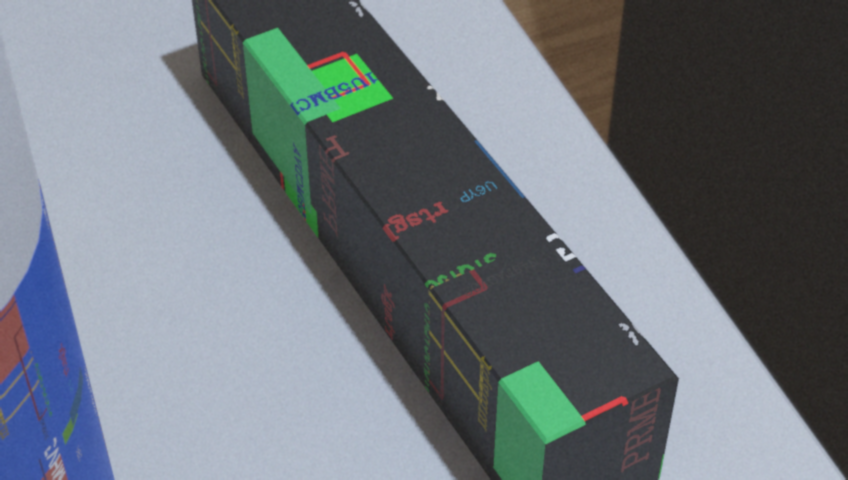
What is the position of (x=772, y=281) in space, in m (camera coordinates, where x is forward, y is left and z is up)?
(1.215, -0.258, -0.031)

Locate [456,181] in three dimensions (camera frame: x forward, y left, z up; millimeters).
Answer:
(424, -8, 15)

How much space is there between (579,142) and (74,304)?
15.6 cm

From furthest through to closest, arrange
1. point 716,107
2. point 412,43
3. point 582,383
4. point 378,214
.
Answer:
point 716,107
point 412,43
point 378,214
point 582,383

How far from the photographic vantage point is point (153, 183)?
0.484m

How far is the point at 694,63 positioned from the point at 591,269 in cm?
79.2

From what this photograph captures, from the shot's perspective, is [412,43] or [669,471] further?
[412,43]

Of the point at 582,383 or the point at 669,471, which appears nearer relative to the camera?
the point at 582,383

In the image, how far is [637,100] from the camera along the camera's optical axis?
1341 millimetres

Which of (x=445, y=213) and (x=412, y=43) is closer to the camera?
(x=445, y=213)

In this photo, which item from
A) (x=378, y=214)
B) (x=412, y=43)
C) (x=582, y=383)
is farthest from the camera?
(x=412, y=43)

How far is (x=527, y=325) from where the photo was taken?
15.44 inches

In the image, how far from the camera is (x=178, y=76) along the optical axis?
0.515 metres

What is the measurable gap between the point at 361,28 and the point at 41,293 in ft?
0.684

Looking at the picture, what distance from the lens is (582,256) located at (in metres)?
0.465

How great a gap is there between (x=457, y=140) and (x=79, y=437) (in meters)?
0.163

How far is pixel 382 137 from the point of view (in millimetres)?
434

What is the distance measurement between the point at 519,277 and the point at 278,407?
0.249 feet

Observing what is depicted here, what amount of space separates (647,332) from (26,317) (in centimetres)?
21.9

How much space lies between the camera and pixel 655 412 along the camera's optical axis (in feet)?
1.274

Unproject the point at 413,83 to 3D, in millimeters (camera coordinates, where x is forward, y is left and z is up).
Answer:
(448, 3, 43)

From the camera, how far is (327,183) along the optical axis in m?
0.441

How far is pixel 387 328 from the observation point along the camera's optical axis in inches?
17.42
